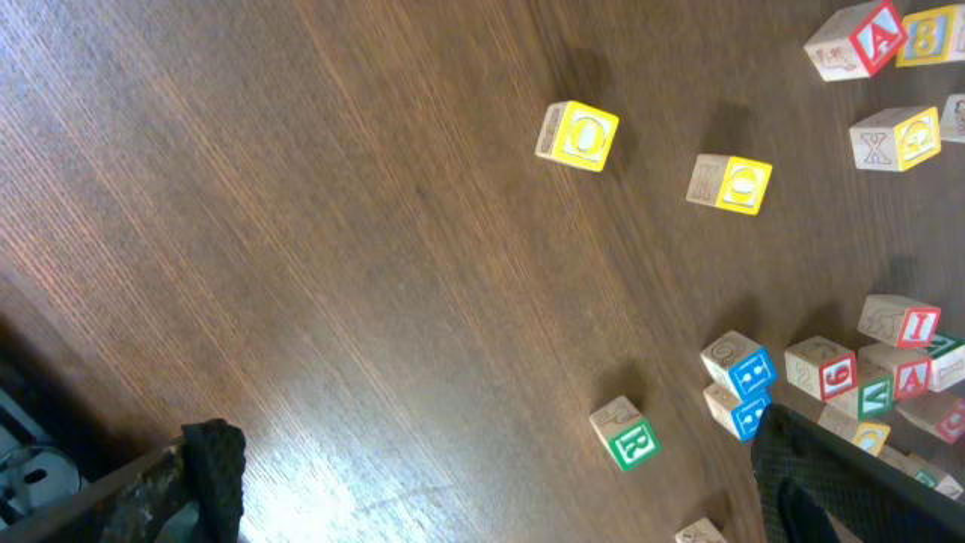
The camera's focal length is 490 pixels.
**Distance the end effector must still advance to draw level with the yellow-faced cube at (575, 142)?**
approximately 7.5 in

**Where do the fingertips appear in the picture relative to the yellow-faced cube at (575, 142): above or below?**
below

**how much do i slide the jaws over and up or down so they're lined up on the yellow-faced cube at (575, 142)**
right: 1.9 in, up: 0.8 in

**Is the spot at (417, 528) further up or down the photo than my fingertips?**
down

